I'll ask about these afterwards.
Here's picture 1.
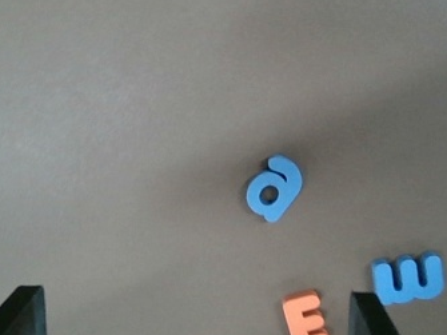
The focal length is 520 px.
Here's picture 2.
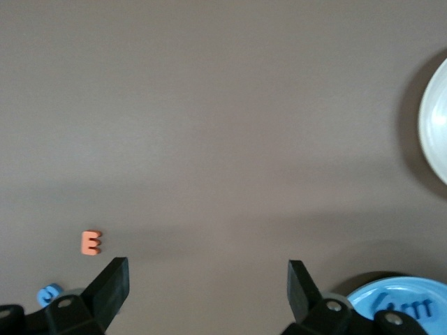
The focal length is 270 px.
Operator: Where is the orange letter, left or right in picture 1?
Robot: Right
